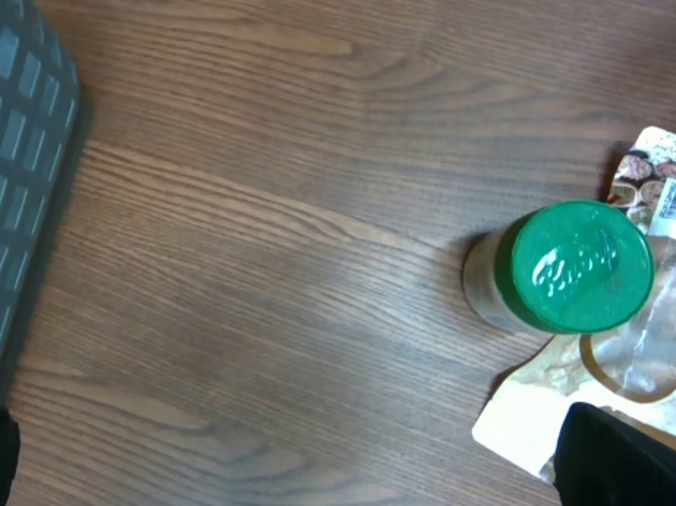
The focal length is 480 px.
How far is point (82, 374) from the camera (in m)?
0.334
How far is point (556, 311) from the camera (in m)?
0.225
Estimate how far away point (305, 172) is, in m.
0.333
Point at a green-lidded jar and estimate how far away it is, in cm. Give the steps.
Location: (557, 272)
Opposite edges: (558, 204), (558, 332)
Apparent size = 332 - 204 = 128 px
Physical size: about 6.2 cm
Distance from the camera = focal length * physical size / apparent size = 480 * 6.2 / 128 = 23.2 cm
